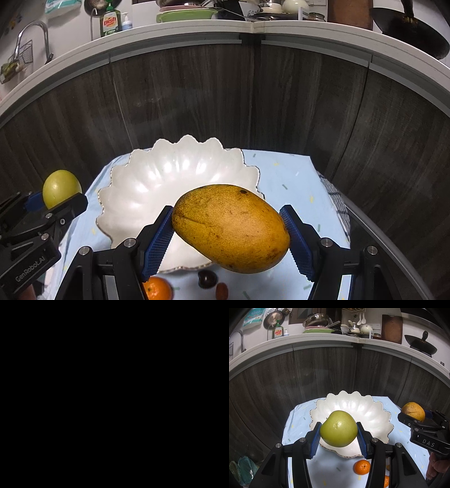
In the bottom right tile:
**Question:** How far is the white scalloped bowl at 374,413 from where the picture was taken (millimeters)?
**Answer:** Its depth is about 328mm.

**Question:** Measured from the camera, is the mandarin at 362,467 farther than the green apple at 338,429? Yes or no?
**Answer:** Yes.

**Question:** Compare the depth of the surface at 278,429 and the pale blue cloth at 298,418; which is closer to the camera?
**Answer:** The nearer one is the pale blue cloth at 298,418.

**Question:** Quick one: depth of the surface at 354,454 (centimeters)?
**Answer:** It's 17.9cm away.

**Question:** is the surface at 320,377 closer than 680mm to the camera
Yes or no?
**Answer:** Yes.

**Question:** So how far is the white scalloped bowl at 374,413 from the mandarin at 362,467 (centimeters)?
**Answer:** That's roughly 22.1cm.

